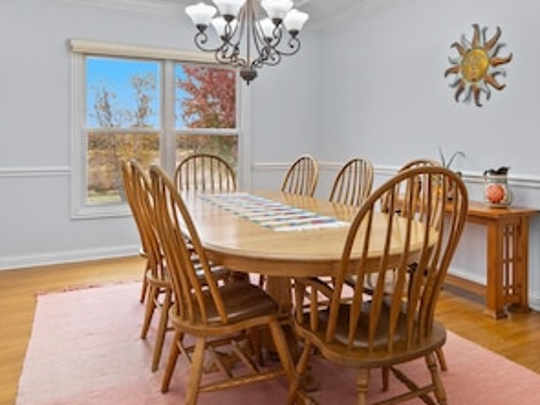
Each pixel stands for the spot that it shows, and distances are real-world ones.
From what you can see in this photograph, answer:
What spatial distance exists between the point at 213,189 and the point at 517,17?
8.30 feet

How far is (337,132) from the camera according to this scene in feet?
17.3

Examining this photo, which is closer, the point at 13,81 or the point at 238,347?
the point at 238,347

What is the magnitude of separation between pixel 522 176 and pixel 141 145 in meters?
3.41

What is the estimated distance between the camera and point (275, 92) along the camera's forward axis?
5353 millimetres

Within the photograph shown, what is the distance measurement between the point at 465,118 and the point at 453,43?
1.96 feet

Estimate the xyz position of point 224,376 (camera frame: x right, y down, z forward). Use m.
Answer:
(-0.19, 0.77, 2.41)

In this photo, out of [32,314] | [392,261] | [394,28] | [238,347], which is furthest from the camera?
[394,28]

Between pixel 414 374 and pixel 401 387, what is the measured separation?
13 centimetres

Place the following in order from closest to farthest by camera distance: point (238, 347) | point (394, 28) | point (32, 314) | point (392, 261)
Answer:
point (392, 261)
point (238, 347)
point (32, 314)
point (394, 28)

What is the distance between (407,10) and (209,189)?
2.27 metres

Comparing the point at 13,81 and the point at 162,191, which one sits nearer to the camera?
the point at 162,191

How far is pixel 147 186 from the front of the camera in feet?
6.52

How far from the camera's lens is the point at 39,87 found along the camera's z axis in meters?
4.50

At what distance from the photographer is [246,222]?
2343 millimetres

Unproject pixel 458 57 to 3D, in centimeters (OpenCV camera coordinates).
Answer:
(144, -110, 362)

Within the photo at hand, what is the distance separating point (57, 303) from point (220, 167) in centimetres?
148

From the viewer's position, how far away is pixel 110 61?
476cm

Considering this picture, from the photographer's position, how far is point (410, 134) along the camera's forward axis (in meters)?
4.20

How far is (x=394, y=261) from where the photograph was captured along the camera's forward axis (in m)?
1.68

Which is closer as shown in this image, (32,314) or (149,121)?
(32,314)

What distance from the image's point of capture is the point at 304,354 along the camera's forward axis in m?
1.89

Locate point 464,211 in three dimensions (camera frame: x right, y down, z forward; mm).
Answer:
(651, 27, 1638)
